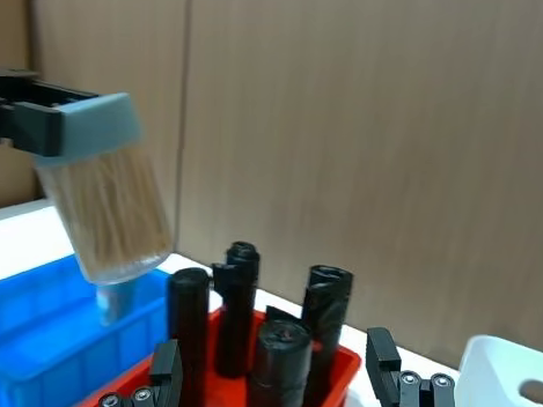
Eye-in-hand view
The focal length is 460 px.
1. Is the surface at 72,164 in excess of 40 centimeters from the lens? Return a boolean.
False
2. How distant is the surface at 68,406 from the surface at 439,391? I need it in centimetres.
42.6 centimeters
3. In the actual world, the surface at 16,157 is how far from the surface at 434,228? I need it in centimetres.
80.3 centimeters
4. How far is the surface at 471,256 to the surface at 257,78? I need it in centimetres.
36.6 centimeters
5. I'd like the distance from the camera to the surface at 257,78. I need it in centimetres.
64.3 centimeters
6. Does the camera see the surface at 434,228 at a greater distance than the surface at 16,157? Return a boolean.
False
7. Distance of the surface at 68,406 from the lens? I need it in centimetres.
44.7 centimeters
